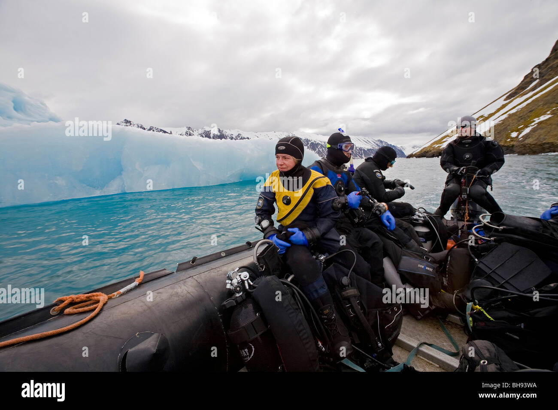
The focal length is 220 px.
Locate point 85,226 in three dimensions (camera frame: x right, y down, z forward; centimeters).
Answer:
(-667, 73, 751)

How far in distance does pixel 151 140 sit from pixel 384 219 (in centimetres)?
1662

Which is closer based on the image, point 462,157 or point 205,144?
point 462,157

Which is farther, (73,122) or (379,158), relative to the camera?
(73,122)

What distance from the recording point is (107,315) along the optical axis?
60.1 inches

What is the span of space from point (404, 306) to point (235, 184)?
746 inches

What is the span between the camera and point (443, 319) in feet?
8.63

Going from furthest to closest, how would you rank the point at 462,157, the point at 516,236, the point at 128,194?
1. the point at 128,194
2. the point at 462,157
3. the point at 516,236

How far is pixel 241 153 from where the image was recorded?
19500 mm

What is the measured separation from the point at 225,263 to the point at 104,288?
110 cm

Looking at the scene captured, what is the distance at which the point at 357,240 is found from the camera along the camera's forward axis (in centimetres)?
278

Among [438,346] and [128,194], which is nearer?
[438,346]

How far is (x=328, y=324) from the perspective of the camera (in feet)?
6.48

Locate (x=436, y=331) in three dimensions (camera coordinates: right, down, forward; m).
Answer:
(1.80, 1.44, 2.48)

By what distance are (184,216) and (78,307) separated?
7021 millimetres

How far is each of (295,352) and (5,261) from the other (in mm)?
6872

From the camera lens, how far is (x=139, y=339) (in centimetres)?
135

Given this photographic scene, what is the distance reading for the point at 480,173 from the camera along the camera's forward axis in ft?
14.3

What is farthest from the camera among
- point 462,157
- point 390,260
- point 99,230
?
point 99,230

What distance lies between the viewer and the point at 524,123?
4072cm

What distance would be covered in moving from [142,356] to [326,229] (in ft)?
6.04

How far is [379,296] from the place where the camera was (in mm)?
2174

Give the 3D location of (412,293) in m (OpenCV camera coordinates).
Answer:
(1.57, 1.05, 2.56)
